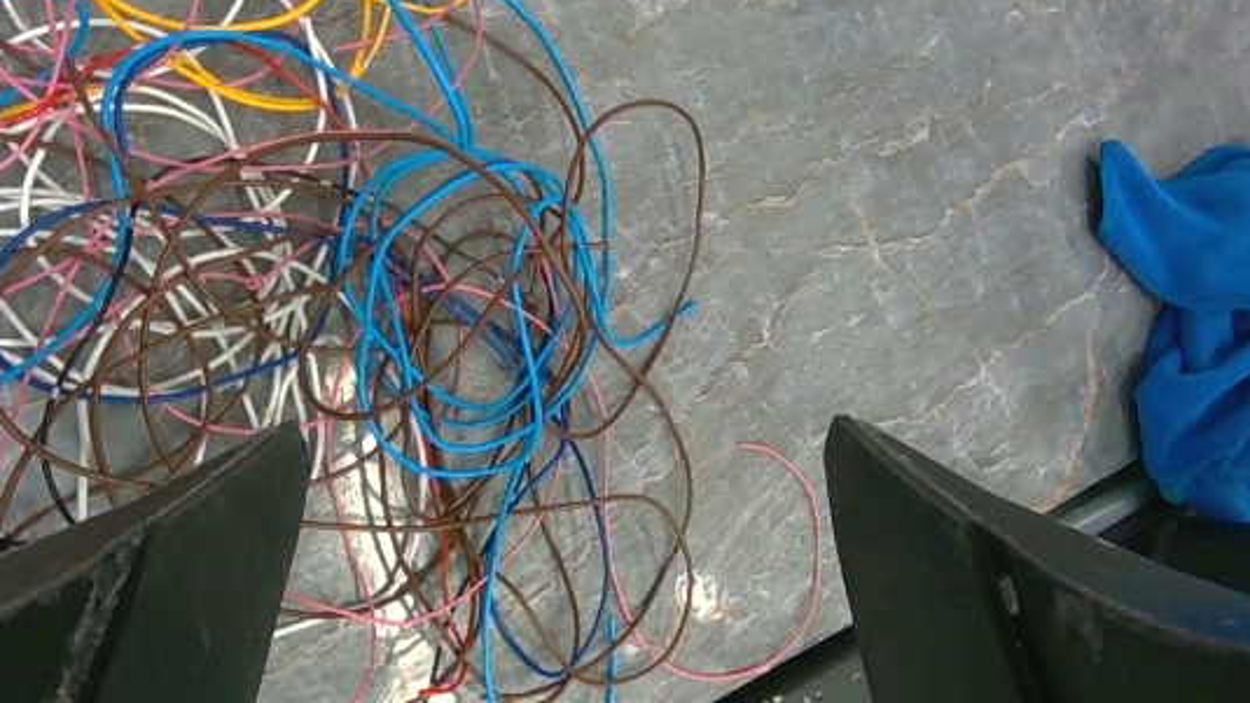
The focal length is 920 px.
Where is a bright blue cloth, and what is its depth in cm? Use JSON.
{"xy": [1211, 237], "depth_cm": 44.0}
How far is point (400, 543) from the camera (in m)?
0.267
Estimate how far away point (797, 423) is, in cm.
34.6
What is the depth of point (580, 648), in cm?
29.3
